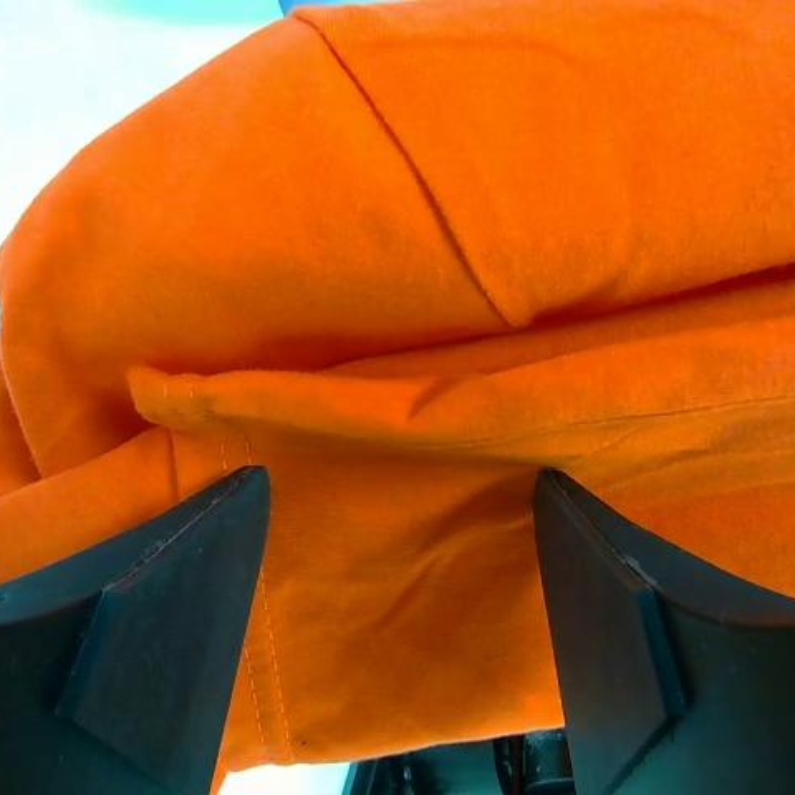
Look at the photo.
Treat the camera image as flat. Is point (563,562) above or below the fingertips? below
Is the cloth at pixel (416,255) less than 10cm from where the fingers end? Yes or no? yes
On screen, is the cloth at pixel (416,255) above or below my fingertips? above
